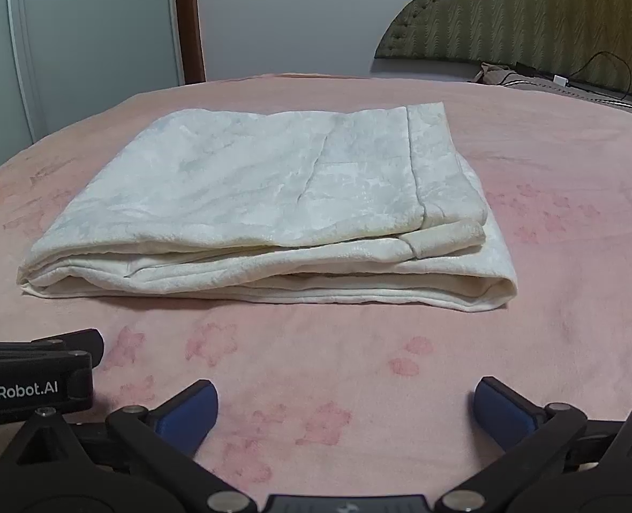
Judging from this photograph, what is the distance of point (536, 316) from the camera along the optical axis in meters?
0.153

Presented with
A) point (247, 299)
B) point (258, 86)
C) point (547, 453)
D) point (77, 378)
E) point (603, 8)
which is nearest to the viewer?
point (547, 453)

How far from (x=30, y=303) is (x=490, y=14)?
155.7cm

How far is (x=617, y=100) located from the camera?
1076 millimetres

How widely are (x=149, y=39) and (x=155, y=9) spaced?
0.141 meters

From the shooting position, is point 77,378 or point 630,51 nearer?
point 77,378

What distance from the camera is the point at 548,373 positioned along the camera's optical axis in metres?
0.129

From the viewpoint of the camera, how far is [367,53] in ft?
4.569

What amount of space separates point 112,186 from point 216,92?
1.358 ft

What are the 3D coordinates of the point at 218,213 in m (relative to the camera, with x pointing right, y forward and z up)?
(-0.050, 0.200, 0.022)

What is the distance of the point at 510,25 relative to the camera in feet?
3.797

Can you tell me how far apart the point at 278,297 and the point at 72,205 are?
0.161 m

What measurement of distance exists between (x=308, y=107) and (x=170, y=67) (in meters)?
1.308

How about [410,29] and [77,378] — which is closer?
[77,378]

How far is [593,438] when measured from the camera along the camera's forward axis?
0.226 ft

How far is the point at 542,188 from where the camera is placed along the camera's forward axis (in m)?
0.246

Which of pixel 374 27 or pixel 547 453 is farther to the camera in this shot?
pixel 374 27

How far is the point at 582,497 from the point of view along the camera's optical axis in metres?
0.045

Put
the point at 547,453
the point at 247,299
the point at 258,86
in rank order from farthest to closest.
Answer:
the point at 258,86 > the point at 247,299 > the point at 547,453

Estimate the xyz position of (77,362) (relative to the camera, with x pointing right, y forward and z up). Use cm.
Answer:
(-7.1, 9.9, -2.9)

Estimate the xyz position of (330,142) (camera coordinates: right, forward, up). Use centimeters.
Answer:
(0.9, 26.1, 7.7)

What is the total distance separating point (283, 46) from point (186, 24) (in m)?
0.439

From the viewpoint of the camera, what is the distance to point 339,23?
4.451ft
